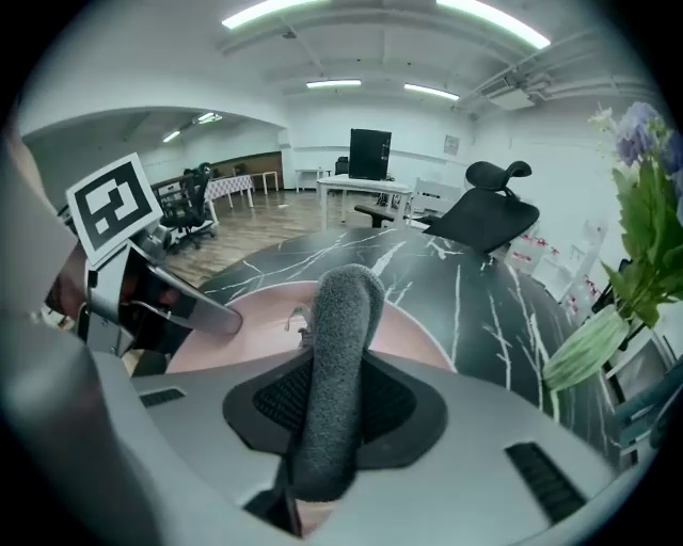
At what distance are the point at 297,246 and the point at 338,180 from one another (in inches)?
48.45

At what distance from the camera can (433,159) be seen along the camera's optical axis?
3.697 m

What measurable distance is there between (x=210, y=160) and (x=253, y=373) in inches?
298.62

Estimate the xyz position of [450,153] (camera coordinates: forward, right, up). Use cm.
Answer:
(345.9, 310.4, 334.5)

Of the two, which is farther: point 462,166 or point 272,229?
point 462,166

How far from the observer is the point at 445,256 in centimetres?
33.8

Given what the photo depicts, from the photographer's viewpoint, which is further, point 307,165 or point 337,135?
point 307,165

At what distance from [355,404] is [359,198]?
4.680 m

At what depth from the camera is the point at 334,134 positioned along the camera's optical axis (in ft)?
12.486

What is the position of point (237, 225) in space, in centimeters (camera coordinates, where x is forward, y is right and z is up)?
(255.0, -188.5, 80.4)

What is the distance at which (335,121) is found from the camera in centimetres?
355.6

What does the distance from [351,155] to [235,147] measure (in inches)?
215.39

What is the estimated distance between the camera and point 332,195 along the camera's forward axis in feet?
14.535

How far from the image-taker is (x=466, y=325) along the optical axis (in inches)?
7.17

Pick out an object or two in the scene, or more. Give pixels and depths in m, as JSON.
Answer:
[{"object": "pink plate", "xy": [417, 332], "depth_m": 0.142}, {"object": "folded grey cloth", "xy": [336, 351], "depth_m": 0.088}]

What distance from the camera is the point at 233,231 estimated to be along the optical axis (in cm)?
231.2

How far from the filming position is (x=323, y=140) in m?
3.937
